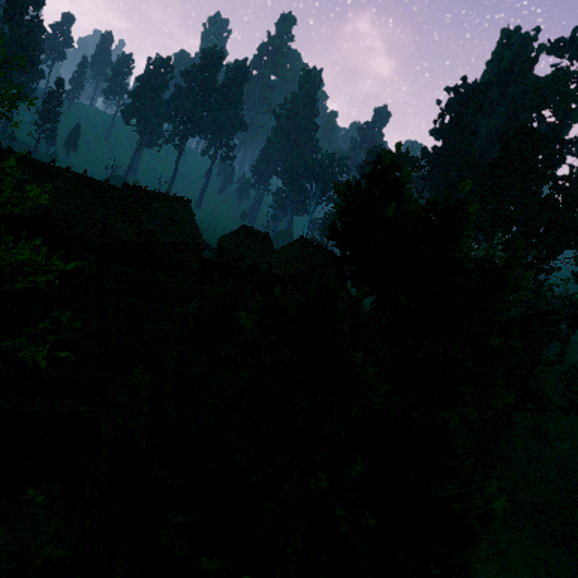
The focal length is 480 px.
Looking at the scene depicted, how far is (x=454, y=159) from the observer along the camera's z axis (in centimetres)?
7397

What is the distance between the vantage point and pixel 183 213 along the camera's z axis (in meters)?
63.1

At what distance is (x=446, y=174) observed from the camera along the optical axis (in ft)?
237

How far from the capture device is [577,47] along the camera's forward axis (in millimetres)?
72923

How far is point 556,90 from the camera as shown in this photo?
65.6 metres

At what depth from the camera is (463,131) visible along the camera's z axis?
71637mm

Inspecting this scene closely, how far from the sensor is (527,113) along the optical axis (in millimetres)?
71777

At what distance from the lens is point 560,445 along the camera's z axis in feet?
134
